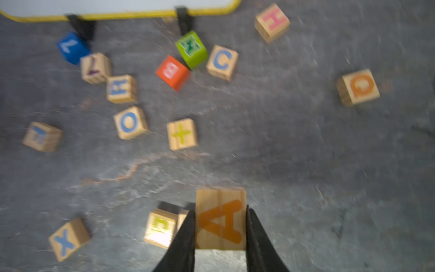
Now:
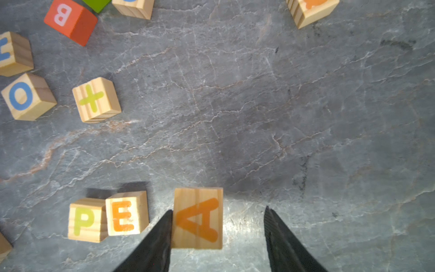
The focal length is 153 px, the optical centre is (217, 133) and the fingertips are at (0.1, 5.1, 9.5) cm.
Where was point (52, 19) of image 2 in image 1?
[161, 72]
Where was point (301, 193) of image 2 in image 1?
[338, 240]
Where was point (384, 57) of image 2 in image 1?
[413, 140]
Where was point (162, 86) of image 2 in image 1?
[231, 130]
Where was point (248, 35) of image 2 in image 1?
[304, 104]
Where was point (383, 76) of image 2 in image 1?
[412, 155]
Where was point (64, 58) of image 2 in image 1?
[159, 97]
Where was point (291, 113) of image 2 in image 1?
[334, 171]
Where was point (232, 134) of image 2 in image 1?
[283, 178]
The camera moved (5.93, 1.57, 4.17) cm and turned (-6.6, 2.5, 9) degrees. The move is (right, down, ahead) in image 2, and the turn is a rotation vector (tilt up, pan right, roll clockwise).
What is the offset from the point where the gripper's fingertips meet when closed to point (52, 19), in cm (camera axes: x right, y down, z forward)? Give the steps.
Match in image 1: (161, 72)
Lens distortion: small
With the camera's turn undone = (161, 72) rotated by (6.6, -2.5, -9) degrees = (139, 60)
Parallax in x = 139 - 52 = 87 px
Pixels from centre = 139 - 217 = -78 px
Depth = (focal length · move right - pixels from centre · move ahead) / parallax = (153 · 5.93 - (-78) · 4.17) / 87 = (907.29 - (-325.26)) / 87 = 1232.55 / 87 = 14.2 cm
Right of the camera ≈ -15.5 cm
Down from the camera ≈ -9.9 cm
From the fingertips = (right, down, depth) - fingertips = (-15.5, -9.9, 14.2) - (0.1, 5.1, 9.5) = (-15.6, -15.0, 4.7) cm
Would the fingertips close on that exact spot? no
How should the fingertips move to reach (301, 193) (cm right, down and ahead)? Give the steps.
Match in image 1: (338, 240)
Lens distortion: small
With the camera's turn undone = (338, 240) rotated by (6.6, -2.5, -9) degrees = (333, 195)
Parallax in x = 333 - 301 = 32 px
Pixels from centre = 333 - 217 = 116 px
Depth = (focal length · move right - pixels from centre · move ahead) / parallax = (153 · 5.93 - 116 · 4.17) / 32 = (907.29 - 483.72) / 32 = 423.57 / 32 = 13.2 cm
Right of the camera ≈ 7.2 cm
Down from the camera ≈ 4.9 cm
From the fingertips = (right, down, depth) - fingertips = (7.2, 4.9, 13.2) - (0.1, 5.1, 9.5) = (7.1, -0.2, 3.7) cm
Would the fingertips close on that exact spot? no
